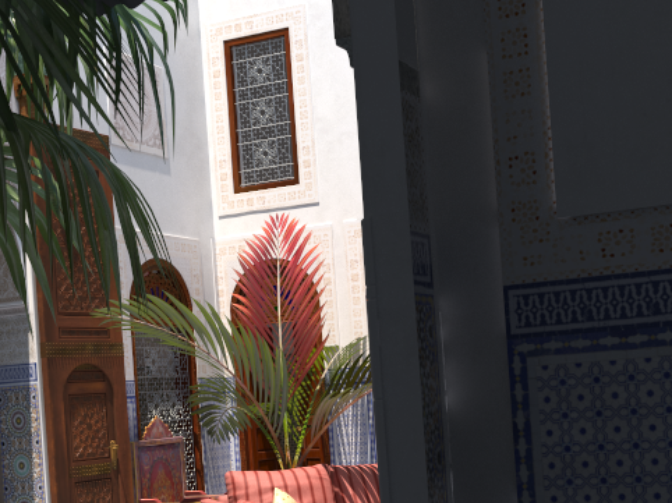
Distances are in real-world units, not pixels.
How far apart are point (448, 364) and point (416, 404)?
1.02ft

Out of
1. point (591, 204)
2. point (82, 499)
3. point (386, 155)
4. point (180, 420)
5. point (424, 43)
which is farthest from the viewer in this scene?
point (180, 420)

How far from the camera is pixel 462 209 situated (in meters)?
2.22

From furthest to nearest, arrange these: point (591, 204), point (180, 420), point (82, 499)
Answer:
point (180, 420) > point (82, 499) > point (591, 204)

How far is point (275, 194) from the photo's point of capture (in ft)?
25.4

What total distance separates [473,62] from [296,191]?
5.47m

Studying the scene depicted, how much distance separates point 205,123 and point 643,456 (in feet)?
20.5

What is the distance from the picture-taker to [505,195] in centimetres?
217

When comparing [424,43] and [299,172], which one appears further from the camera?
[299,172]

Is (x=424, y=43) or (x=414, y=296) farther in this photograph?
(x=424, y=43)

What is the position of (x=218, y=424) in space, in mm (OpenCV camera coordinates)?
(-721, 1060, 7461)

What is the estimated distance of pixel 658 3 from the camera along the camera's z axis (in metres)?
2.07

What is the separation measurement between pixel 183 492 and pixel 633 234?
542 centimetres

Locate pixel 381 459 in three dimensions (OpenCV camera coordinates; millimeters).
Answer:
(72, 330, 1921)

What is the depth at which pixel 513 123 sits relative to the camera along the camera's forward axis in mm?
2173

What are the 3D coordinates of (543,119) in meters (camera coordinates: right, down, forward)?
(0.36, -0.23, 2.15)

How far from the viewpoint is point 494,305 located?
217 cm

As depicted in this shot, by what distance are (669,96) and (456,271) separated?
1.56 ft

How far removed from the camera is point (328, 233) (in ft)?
24.8

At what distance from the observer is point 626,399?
204 centimetres

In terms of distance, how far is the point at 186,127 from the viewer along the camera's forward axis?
780 cm

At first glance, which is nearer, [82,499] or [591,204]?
[591,204]

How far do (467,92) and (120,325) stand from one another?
4410 mm
